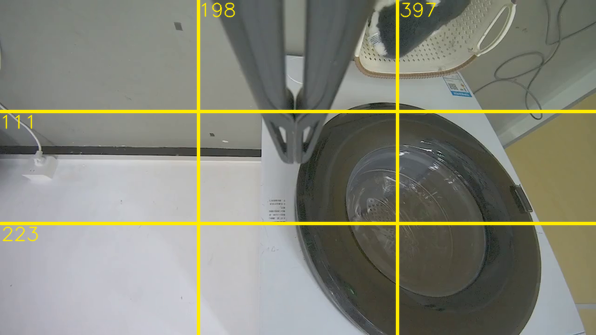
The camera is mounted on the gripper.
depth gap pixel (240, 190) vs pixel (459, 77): 28.2 centimeters.
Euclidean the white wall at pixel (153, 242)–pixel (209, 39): 73.4 centimeters.
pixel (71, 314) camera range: 70.2 centimeters.
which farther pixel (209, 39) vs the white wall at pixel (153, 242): The white wall at pixel (153, 242).
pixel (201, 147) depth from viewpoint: 105.7 centimeters.
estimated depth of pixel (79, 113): 80.0 centimeters.
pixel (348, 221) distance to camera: 40.6 centimeters.
